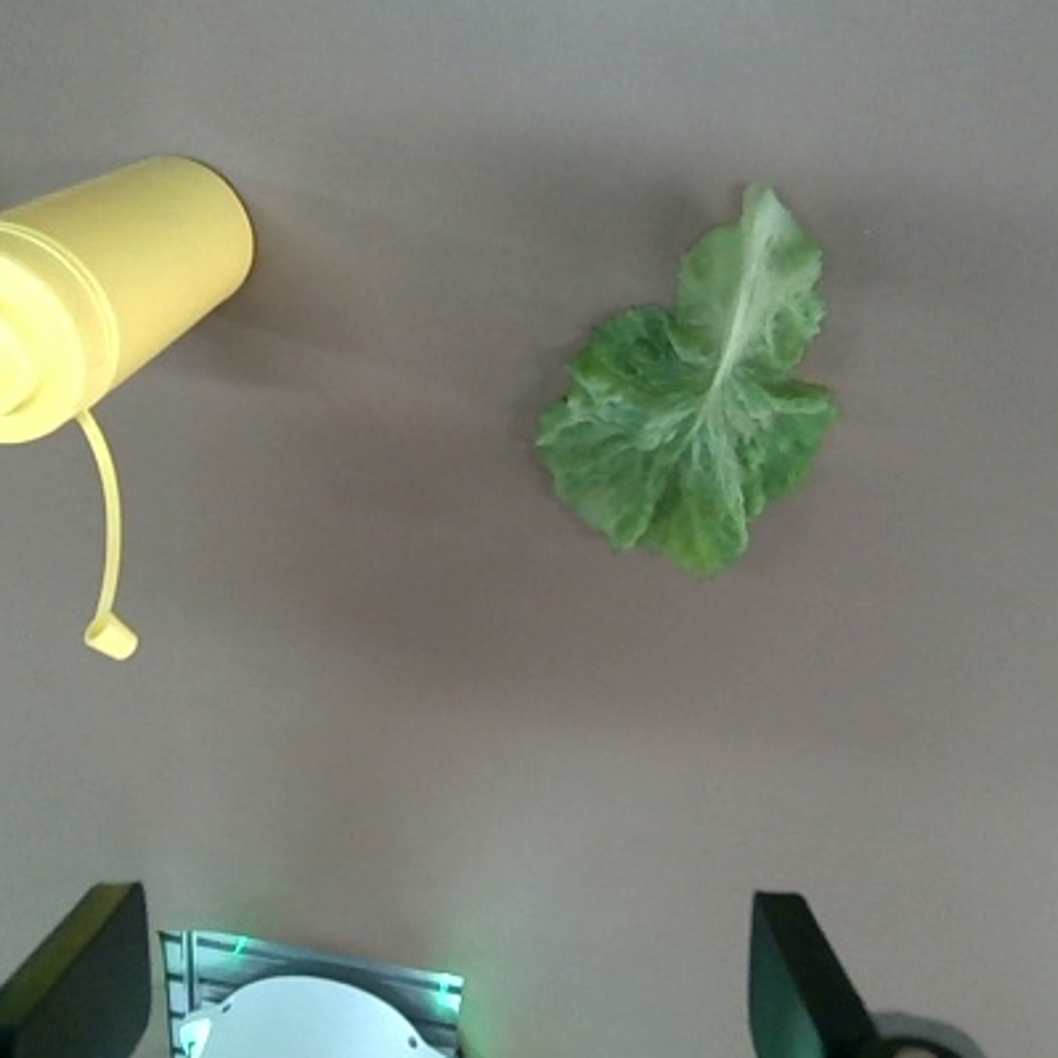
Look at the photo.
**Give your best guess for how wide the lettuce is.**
15.2 cm

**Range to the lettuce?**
44.3 cm

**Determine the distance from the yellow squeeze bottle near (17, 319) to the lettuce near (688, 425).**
26.4 cm

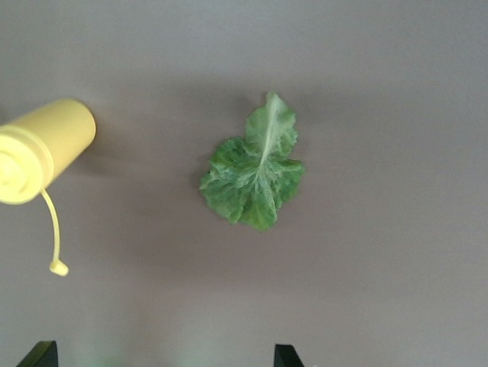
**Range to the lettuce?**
45.0 cm

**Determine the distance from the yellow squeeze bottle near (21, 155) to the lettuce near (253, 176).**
26.1 cm

